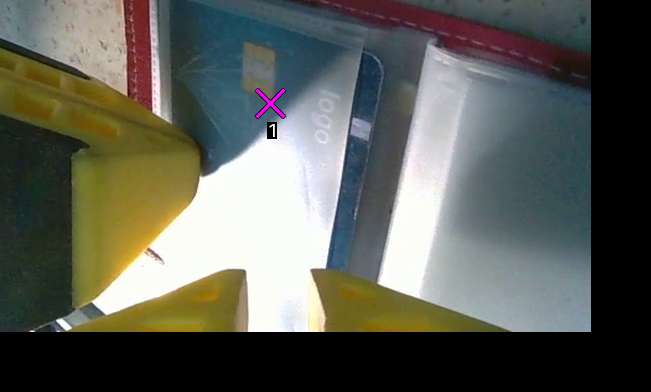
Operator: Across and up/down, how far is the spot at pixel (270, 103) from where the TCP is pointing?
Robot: 0.1 in left, 1.1 in up
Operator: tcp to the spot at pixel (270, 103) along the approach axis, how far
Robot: around 1.0 in
